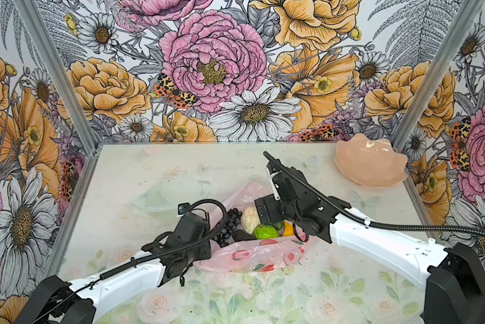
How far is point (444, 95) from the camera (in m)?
1.013
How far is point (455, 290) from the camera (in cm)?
43.9
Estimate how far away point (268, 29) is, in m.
0.942
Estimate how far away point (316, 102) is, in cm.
113.3
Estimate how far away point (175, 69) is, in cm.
103.6
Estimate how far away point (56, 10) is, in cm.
89.3
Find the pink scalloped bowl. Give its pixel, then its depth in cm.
(370, 163), 113.8 cm
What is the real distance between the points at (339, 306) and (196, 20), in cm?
88.6
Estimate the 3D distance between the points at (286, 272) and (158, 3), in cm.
83.2
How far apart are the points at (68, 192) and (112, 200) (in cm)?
17.6
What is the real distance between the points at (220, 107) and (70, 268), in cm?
70.4
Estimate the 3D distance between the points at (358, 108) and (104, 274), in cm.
100.7
